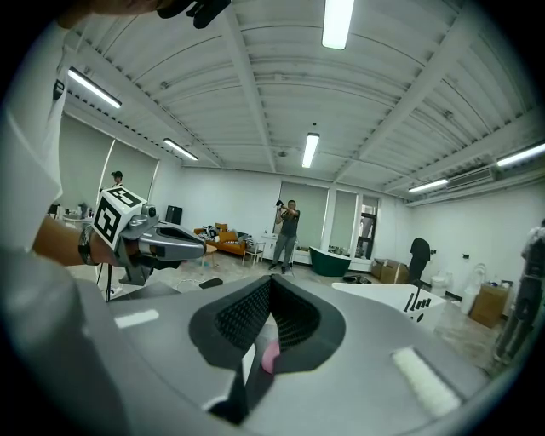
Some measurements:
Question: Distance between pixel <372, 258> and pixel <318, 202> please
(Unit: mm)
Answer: 2659 millimeters

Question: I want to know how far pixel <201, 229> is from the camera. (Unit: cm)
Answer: 371.4 centimeters

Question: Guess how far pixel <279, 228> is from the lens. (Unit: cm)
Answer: 404.5 centimeters

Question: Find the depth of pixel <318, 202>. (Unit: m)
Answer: 3.995 meters

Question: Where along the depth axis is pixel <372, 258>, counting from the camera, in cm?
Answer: 355.0 centimeters

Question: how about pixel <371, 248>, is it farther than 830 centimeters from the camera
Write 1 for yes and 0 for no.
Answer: 0

